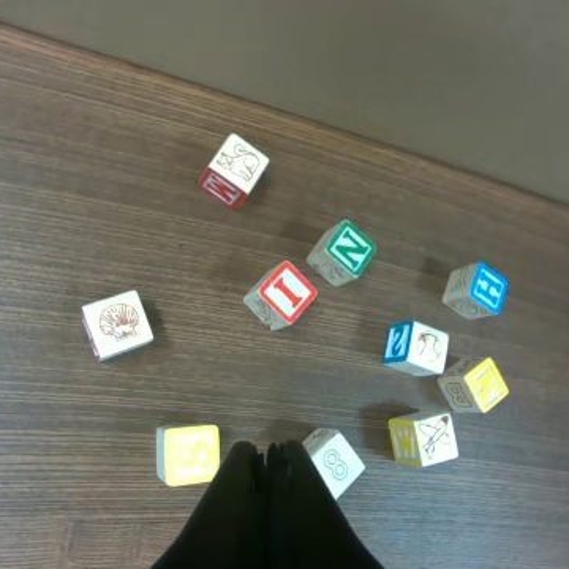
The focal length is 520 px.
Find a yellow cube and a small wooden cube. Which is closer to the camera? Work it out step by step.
Yellow cube: pixel (471, 384), depth ≈ 35.4 cm
Small wooden cube: pixel (187, 443), depth ≈ 27.6 cm
Compare the depths: 27.6 < 35.4
Closer to the camera: small wooden cube
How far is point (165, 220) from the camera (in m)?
0.334
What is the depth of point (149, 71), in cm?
34.6
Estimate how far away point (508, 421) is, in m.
0.399
